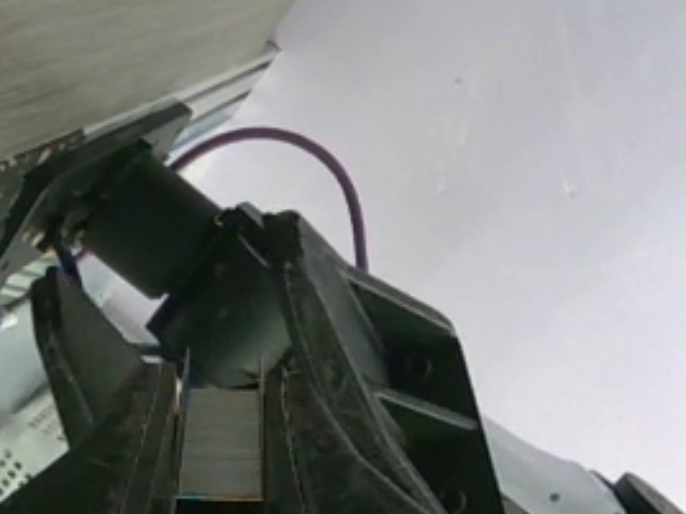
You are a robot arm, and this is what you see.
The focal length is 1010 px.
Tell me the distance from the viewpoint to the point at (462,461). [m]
I'd say 0.215 m.
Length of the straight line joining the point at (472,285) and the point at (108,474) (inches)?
approx 28.9 in
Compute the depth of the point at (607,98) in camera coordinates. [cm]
It's about 75.3 cm away.
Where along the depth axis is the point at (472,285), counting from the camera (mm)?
That's 819 mm.
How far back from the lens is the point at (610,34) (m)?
Roughly 0.740 m from the viewpoint.
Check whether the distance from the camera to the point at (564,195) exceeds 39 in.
no
